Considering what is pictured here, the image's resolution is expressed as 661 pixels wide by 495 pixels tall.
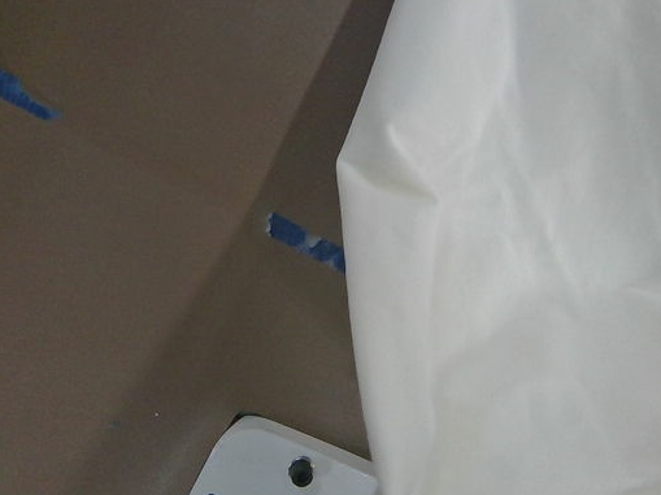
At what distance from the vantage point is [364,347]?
0.218 meters

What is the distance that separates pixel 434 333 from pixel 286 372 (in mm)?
75

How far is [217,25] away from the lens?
0.253m

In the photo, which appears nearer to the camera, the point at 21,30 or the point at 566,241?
the point at 21,30

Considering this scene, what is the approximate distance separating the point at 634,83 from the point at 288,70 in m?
0.159

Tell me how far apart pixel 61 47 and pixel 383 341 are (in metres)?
0.176

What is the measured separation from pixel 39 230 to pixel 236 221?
0.269 feet

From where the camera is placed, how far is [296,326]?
0.278 metres

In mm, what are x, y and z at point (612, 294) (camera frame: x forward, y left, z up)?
(305, -144, -24)

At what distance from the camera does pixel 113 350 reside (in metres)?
0.270

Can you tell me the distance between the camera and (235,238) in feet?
0.881

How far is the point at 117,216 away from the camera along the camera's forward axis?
26.1cm

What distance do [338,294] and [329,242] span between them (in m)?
0.025

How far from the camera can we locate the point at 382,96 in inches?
10.35

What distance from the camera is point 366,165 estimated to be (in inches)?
10.53

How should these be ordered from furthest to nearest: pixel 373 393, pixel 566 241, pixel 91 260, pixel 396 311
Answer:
pixel 566 241 > pixel 91 260 > pixel 396 311 > pixel 373 393

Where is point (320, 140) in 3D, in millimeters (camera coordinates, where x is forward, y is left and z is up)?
(266, 5, 47)

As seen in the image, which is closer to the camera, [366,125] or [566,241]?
[366,125]

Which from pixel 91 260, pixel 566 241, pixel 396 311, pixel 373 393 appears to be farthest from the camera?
pixel 566 241

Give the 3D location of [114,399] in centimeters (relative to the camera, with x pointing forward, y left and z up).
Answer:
(27.4, 9.6, -6.7)

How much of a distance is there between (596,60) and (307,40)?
13.2 centimetres

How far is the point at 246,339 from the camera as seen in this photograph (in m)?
0.276

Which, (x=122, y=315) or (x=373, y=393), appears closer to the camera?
(x=373, y=393)
